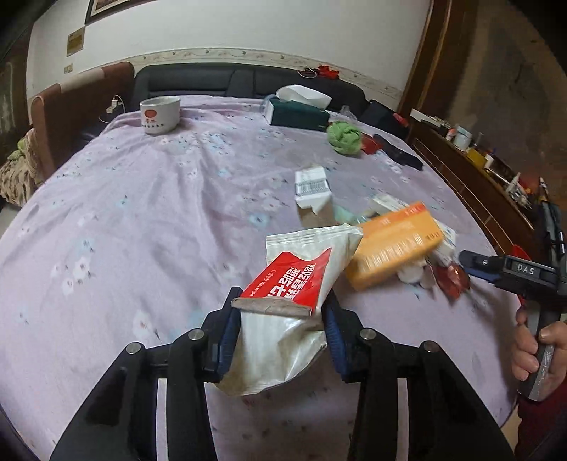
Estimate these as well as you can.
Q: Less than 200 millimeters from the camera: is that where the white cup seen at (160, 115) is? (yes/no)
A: no
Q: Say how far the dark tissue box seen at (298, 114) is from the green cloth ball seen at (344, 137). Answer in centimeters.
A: 12.9 centimeters
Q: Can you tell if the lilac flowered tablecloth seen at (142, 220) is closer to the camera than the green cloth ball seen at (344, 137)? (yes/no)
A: yes
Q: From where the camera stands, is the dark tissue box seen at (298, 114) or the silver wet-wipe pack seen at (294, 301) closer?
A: the silver wet-wipe pack
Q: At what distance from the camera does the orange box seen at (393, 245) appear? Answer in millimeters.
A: 172 millimeters
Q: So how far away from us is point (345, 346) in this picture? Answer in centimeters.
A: 6.9 centimeters
